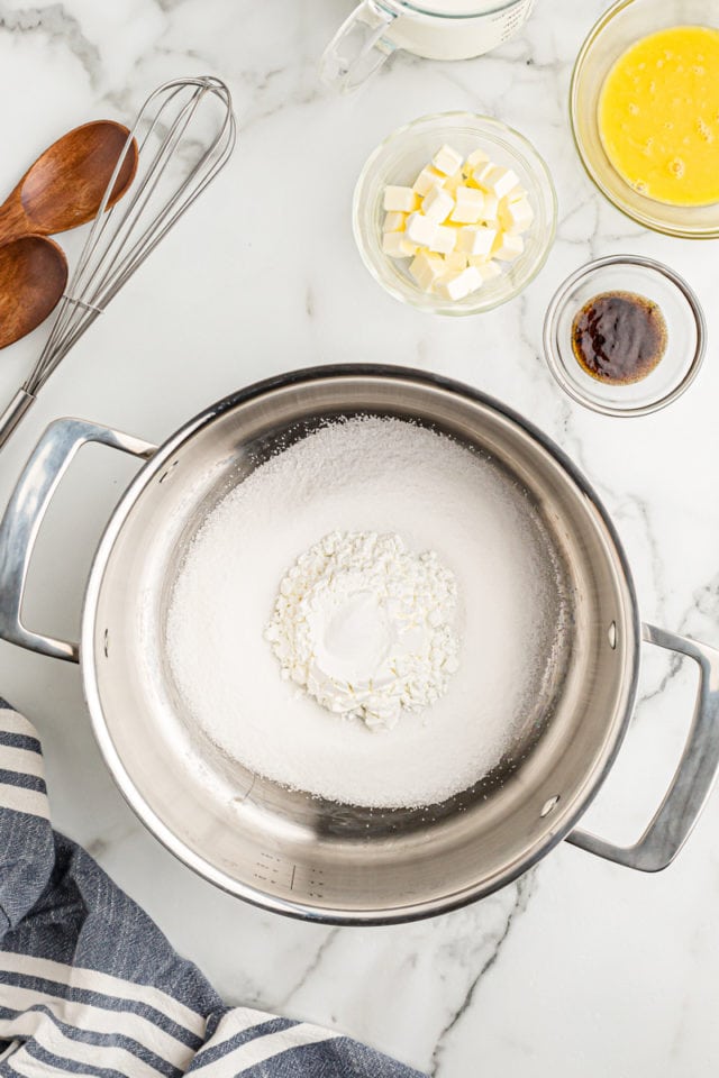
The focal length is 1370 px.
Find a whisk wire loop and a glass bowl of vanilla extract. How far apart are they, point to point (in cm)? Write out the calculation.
Whisk wire loop: at (138, 210), depth: about 64.9 cm
Glass bowl of vanilla extract: at (625, 336), depth: about 64.3 cm
Offset in the image plane: about 23.7 cm
Depth offset = 64.9 - 64.3 = 0.6 cm
Distance = sqrt(offset in the image plane^2 + depth offset^2) = sqrt(23.7^2 + 0.6^2) = 23.7 cm
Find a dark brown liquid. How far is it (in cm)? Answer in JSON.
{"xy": [619, 337], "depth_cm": 64.4}
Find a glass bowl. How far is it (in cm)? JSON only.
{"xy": [404, 173], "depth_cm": 64.8}
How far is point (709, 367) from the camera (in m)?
0.65
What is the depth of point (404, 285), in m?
0.64
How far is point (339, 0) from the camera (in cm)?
64.0
